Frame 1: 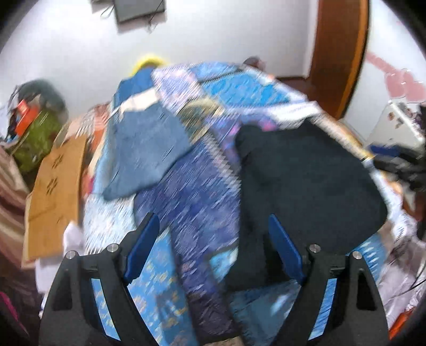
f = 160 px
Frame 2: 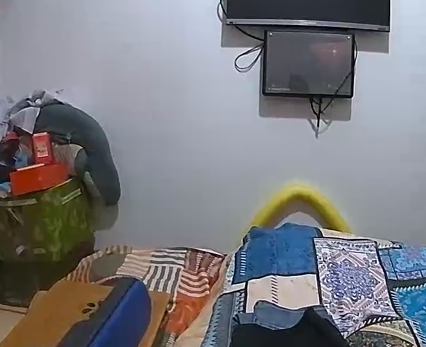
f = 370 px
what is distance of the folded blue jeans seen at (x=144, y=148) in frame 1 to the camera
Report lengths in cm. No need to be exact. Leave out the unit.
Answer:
39
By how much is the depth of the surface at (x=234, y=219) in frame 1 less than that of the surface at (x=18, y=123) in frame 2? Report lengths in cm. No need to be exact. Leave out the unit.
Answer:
139
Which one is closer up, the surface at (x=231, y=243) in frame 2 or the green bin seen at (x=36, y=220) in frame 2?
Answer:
green bin seen at (x=36, y=220) in frame 2
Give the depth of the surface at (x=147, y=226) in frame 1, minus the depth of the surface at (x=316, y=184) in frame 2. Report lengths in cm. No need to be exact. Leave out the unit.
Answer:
-155
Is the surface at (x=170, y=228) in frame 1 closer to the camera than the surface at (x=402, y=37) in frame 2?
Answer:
Yes
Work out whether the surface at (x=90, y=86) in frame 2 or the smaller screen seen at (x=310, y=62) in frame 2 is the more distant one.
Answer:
surface at (x=90, y=86) in frame 2
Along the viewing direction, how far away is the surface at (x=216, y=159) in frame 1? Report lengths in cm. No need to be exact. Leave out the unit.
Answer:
27
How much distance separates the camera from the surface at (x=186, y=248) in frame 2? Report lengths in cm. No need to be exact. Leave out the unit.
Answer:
118
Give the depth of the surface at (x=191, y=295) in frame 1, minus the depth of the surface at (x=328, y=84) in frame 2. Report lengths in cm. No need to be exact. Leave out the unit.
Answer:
-135
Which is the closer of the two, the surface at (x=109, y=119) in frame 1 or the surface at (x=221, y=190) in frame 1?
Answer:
surface at (x=221, y=190) in frame 1
